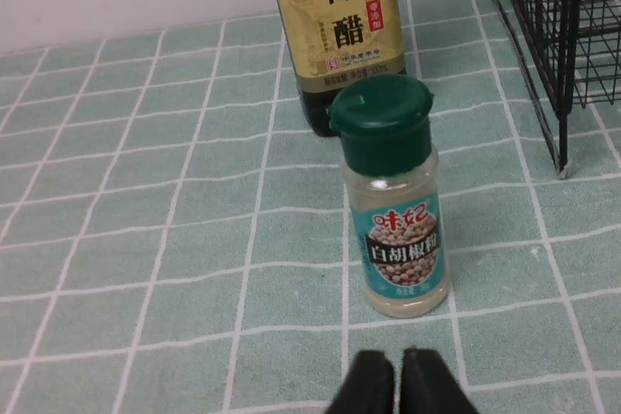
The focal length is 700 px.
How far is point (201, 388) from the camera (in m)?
0.293
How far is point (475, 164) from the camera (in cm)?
38.1
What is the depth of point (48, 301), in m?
0.343
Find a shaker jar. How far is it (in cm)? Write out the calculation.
Location: (396, 204)
Edge pixels: (348, 200), (437, 192)
Apparent size = √((437 - 348)² + (200 - 192)²) = 89 px
Physical size ≈ 3.5 cm
Distance from the camera = focal length · physical size / apparent size = 700 · 3.5 / 89 = 27.5 cm
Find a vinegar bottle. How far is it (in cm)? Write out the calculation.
Location: (339, 18)
Edge pixels: (286, 40), (400, 15)
Apparent size = √((400 - 286)² + (40 - 15)²) = 117 px
Physical size ≈ 6.4 cm
Distance from the camera = focal length · physical size / apparent size = 700 · 6.4 / 117 = 38.3 cm
